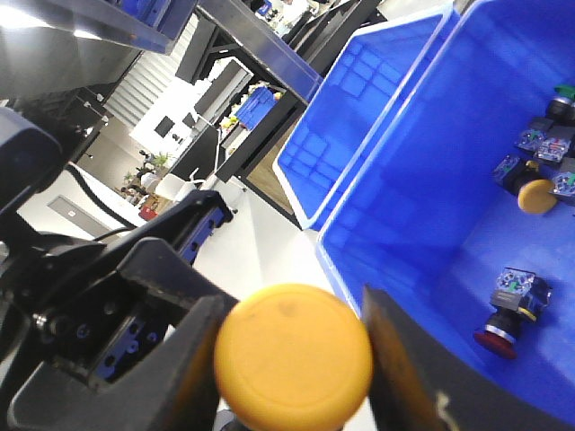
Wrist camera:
1. Estimate the distance from the camera to pixel (488, 33).
46.6 centimeters
2. What is the distance between pixel (191, 210) and pixel (565, 48), measured point to point?
41.9 centimeters
3. By what amount is pixel (191, 210) deeper than pixel (226, 347)?
12.8 centimeters
4. quick q: pixel (530, 110) under 110 centimeters from the cam? Reply YES or NO.
YES
5. Is the separation between pixel (163, 292) and the camera under 8 centimeters? Reply YES or NO.
NO
6. Which one is more distant from the lens: pixel (565, 48) or pixel (449, 179)?
pixel (449, 179)
7. Measure the straight-line distance from pixel (163, 292) to pixel (530, 110).
48.0 centimeters
